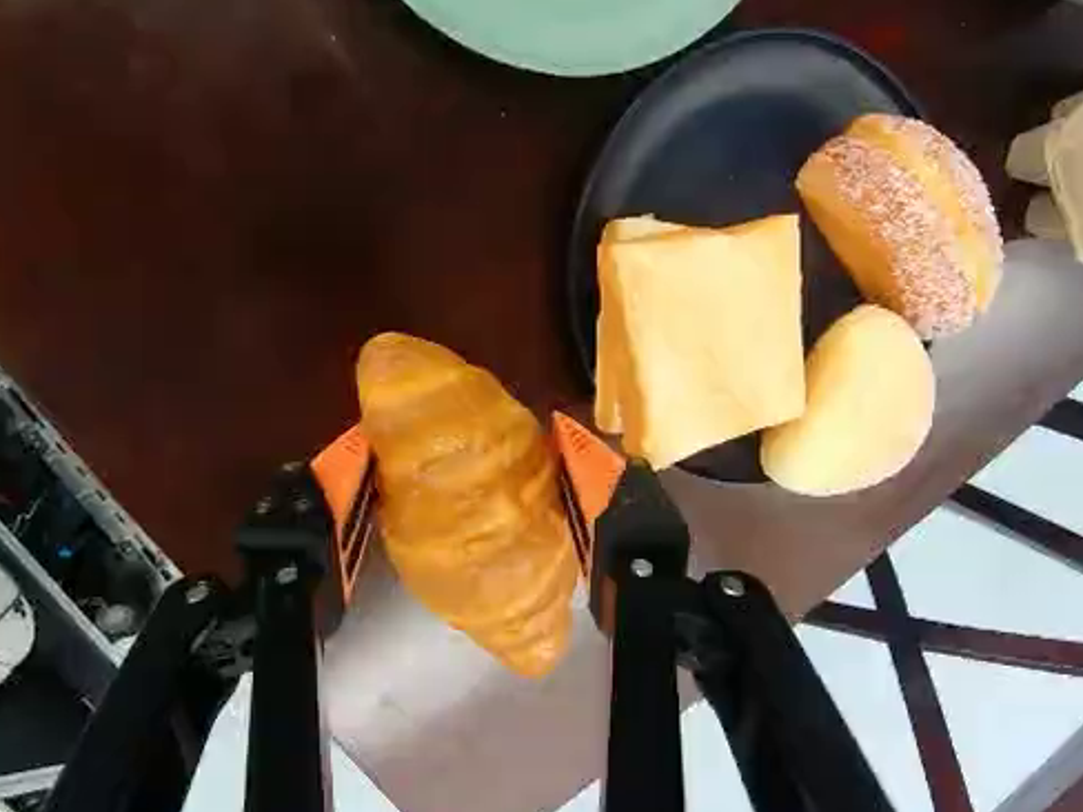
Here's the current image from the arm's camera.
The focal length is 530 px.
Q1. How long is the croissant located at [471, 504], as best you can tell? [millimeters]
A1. Roughly 111 millimeters at its longest.

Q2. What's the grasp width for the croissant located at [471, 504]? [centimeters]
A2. It measures about 5.8 centimeters.

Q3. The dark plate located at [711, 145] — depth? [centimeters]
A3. The camera is 29.2 centimeters from the dark plate located at [711, 145].

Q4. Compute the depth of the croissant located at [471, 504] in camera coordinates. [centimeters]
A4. Looks like 15.9 centimeters.

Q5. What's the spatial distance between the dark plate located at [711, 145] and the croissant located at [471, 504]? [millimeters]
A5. It's about 245 millimeters.

